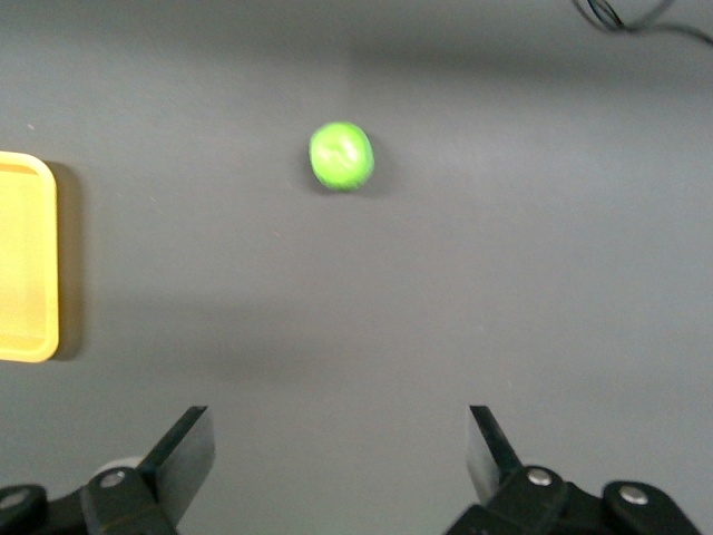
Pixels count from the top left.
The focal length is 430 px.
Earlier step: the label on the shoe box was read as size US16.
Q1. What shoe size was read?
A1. The label gave the shoe size as US16.

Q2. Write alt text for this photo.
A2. A robot gripper faces a grey surface with a shiny green round object and part of a yellow tray.

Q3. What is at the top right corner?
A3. It's a dark cable, partly in view.

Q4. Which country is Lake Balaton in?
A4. Hungary

Q5. What's the distance to the point at (394,252) from the camera position? [cm] Round it. Digits only.
A5. 55

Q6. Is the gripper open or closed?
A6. Open

